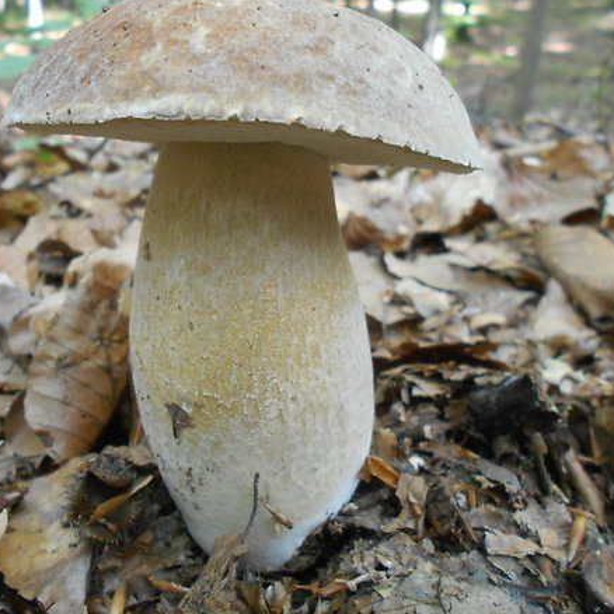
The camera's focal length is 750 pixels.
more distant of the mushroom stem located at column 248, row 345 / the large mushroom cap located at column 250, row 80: the mushroom stem
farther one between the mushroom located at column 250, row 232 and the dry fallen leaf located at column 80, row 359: the dry fallen leaf
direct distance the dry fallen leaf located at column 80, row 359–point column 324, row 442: 9 cm
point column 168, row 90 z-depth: 16 cm
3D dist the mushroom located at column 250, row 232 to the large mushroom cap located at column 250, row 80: 5 cm
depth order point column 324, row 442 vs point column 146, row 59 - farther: point column 324, row 442
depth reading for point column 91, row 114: 16 cm
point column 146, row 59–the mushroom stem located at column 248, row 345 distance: 8 cm
